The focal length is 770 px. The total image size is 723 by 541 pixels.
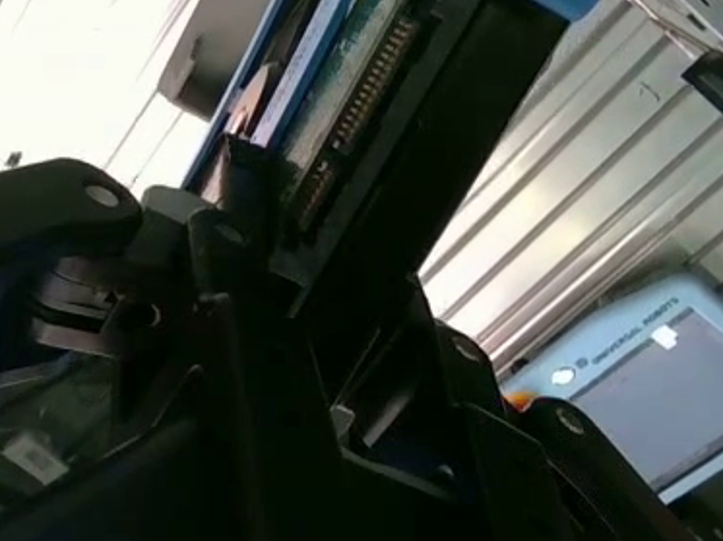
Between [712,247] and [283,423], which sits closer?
[283,423]

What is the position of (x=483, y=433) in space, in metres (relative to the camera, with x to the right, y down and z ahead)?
(0.015, 0.020, 0.099)

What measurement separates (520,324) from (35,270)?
605 mm

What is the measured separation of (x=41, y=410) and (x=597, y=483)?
183.7cm

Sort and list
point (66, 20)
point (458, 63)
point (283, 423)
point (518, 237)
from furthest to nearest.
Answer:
point (518, 237)
point (66, 20)
point (458, 63)
point (283, 423)

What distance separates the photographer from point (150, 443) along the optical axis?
7.8 cm

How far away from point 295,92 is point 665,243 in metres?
0.544

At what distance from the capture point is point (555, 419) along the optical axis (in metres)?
0.125

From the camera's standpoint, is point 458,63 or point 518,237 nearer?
point 458,63

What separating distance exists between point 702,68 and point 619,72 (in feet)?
0.481

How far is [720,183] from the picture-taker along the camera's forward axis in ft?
2.016

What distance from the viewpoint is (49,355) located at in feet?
0.340

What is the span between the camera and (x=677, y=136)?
59.0 cm

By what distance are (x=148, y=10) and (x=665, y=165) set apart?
15.42 inches

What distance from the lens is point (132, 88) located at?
0.530m

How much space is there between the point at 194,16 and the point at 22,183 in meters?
0.435

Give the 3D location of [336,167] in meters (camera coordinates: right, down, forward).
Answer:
(-0.004, -0.016, 0.118)

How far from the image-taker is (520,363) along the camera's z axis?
0.671 metres

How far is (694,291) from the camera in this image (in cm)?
62.2

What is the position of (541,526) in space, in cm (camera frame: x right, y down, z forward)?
(2.0, 2.8, 8.8)

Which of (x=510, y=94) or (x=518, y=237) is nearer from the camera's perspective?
(x=510, y=94)

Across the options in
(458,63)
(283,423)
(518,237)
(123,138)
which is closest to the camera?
(283,423)

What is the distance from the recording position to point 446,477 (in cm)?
10.0
